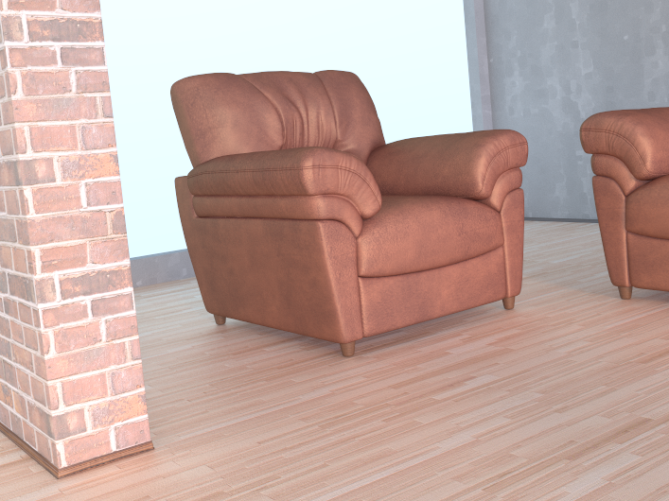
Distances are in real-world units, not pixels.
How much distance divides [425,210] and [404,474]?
3.77 ft

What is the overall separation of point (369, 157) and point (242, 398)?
135cm

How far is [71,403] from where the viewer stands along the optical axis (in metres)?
1.78

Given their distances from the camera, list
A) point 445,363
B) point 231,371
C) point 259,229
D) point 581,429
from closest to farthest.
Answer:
1. point 581,429
2. point 445,363
3. point 231,371
4. point 259,229

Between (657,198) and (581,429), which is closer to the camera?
(581,429)

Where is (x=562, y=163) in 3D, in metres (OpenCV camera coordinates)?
(1.42, -0.54, 5.13)

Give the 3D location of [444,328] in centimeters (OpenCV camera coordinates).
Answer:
(36, 25, 273)

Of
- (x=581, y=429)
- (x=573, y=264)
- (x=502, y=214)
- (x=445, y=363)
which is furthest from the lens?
(x=573, y=264)

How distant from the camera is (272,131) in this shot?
3003mm

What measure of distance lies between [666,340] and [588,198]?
9.28ft

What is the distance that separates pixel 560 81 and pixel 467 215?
271cm

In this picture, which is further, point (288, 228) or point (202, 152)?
point (202, 152)

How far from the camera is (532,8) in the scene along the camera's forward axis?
16.9 feet

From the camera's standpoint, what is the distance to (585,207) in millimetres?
5047

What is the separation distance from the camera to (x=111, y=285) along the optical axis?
5.96ft

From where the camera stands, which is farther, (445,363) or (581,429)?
(445,363)

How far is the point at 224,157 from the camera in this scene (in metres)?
2.74

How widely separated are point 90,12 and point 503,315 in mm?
1680

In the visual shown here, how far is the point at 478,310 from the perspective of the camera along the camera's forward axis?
2935 mm

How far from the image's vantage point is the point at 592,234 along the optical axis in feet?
14.8

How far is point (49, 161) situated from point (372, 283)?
107 centimetres

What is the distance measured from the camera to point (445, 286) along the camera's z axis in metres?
2.67

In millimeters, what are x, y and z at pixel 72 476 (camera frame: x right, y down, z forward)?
(-537, 464, 1780)
